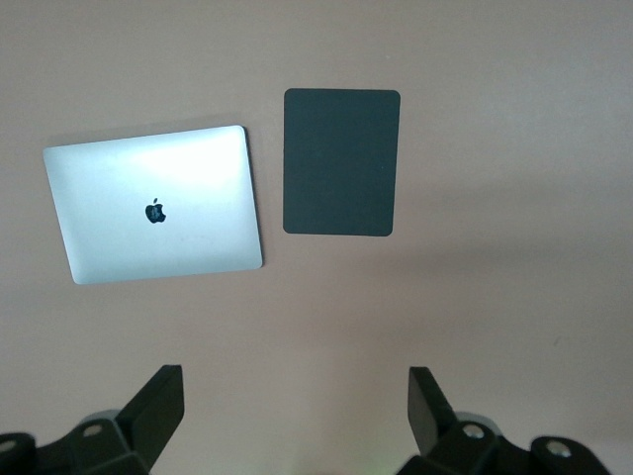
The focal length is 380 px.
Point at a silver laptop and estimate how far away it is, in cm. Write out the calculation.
Position in the image: (152, 207)
Edge pixels: (59, 219), (253, 196)
Size in the image = sqrt((253 - 59)^2 + (219 - 196)^2) = 195 px
Actual size ≈ 30.6 cm
Depth = focal length * actual size / size in the image = 380 * 30.6 / 195 = 59.6 cm
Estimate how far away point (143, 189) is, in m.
0.568
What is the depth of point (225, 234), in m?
0.578
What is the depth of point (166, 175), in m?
0.562
